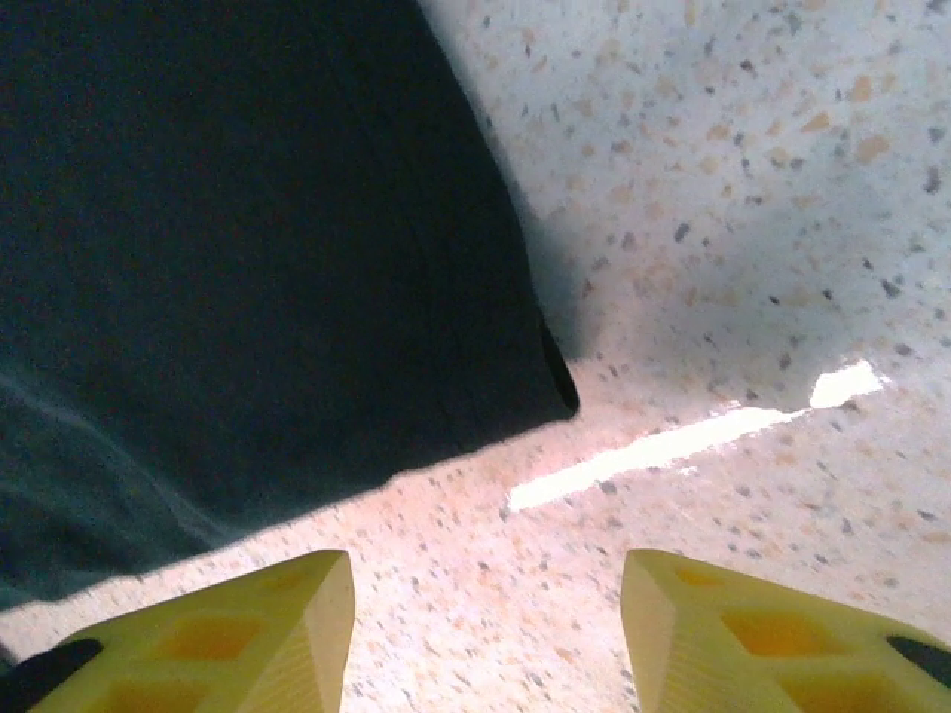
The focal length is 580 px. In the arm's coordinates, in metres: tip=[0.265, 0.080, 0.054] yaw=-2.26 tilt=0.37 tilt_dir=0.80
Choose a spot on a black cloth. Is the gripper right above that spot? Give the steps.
Black cloth: pixel (269, 311)
Going straight down, the gripper lands at: (557, 437)
Gap right in the picture ≈ -0.064 m
Gap up in the picture ≈ 0.026 m
Picture right, in the arm's axes = (cos(yaw), sin(yaw)) = (cos(-2.26), sin(-2.26)) = (-0.636, -0.772)
Picture up, in the arm's axes = (-sin(yaw), cos(yaw)) = (0.772, -0.636)
Move = gap right × picture right + gap up × picture up = -0.064 × (-0.636, -0.772) + 0.026 × (0.772, -0.636) = (0.061, 0.033) m
New position = tip + move = (0.265, 0.080) + (0.061, 0.033) = (0.326, 0.113) m
Distance to move = √(0.061² + 0.033²) = 0.069 m
Lined up (within 0.02 m)? 0.069 ≥ 0.02, so no
